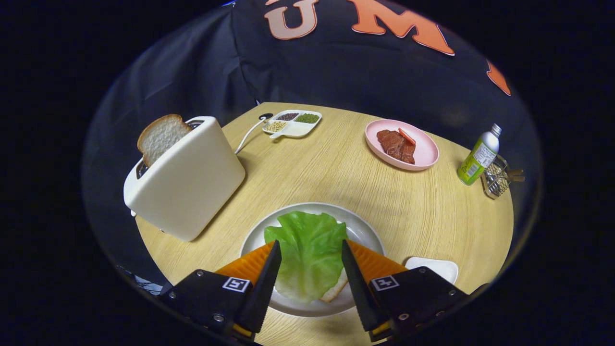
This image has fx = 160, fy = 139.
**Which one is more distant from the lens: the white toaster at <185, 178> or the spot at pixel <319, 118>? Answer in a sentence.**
Measured from the camera, the farther of the white toaster at <185, 178> and the spot at pixel <319, 118> is the spot at pixel <319, 118>.

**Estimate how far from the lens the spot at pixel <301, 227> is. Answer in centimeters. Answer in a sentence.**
From the viewpoint of this photo, the spot at pixel <301, 227> is 21.4cm away.

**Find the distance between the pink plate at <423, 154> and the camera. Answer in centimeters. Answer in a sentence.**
The pink plate at <423, 154> lies at roughly 33.4cm from the camera.

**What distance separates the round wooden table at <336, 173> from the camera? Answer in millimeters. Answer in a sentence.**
In camera coordinates, the round wooden table at <336, 173> has a depth of 317mm.

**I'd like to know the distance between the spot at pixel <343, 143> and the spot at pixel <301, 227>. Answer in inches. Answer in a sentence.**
From the spot at pixel <343, 143> to the spot at pixel <301, 227> it is 10.6in.

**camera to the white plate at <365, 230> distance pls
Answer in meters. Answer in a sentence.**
The range from the camera to the white plate at <365, 230> is 0.203m.

